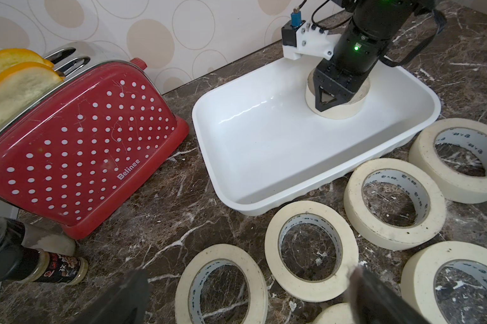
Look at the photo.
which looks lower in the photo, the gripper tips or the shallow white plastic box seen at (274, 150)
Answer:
the gripper tips
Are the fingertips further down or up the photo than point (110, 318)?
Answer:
up
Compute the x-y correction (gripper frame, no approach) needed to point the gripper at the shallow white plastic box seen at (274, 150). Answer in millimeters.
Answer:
49 mm right, 76 mm down
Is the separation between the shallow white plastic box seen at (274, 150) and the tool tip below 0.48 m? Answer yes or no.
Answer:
yes
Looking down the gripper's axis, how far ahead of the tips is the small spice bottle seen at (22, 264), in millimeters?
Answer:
~121 mm
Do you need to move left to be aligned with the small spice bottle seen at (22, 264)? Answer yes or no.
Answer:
yes
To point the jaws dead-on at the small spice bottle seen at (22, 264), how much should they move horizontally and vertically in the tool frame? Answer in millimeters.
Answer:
287 mm left, 144 mm down
